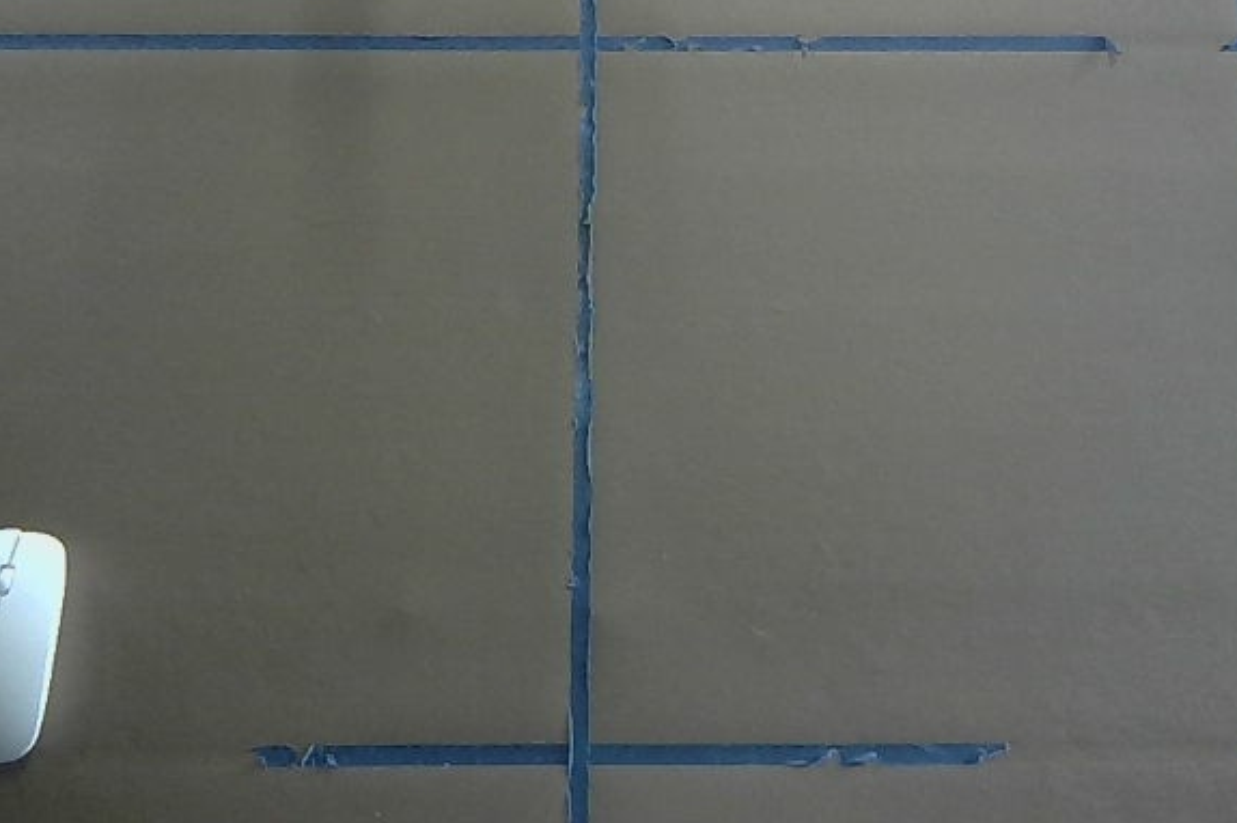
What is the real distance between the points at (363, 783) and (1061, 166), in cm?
51.5
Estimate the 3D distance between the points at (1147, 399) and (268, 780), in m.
0.509
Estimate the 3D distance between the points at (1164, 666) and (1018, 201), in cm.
26.4
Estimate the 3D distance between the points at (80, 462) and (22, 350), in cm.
7.4
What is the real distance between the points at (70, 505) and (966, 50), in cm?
57.1
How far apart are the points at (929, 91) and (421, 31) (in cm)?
30.7
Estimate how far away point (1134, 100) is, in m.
0.891
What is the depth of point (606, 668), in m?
0.771
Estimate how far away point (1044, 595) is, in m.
0.790
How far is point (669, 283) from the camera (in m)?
0.848
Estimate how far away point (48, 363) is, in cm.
82.7
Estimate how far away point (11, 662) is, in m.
0.748
